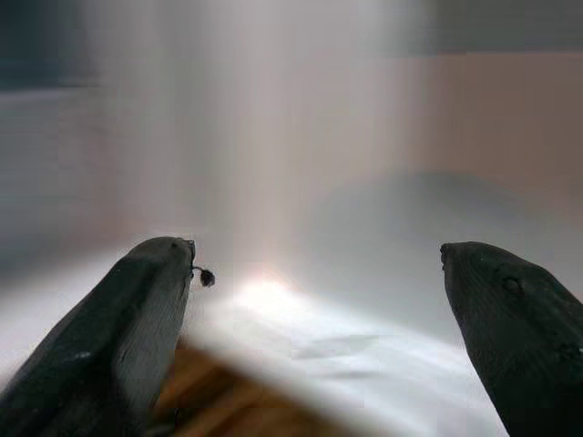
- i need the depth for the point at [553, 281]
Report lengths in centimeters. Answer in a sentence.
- From the viewpoint of this photo, the point at [553, 281] is 7.2 centimeters away.
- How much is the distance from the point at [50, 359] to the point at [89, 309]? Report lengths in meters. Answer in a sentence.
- A straight line from the point at [50, 359] to the point at [89, 309] would be 0.009 meters long.
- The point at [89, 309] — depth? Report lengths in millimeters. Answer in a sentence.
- The point at [89, 309] is at a depth of 63 millimeters.
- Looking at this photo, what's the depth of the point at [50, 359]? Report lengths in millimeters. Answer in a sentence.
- From where the picture was taken, the point at [50, 359] is about 57 millimeters away.
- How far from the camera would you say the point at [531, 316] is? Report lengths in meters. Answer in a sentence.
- Along the camera's viewing axis, the point at [531, 316] is 0.065 meters out.
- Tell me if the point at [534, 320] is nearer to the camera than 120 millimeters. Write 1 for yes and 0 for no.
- 1
